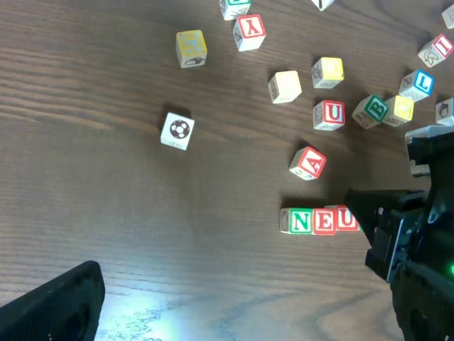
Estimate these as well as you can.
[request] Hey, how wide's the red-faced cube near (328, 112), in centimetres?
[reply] 3.8
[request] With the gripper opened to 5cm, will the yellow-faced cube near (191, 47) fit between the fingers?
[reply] yes
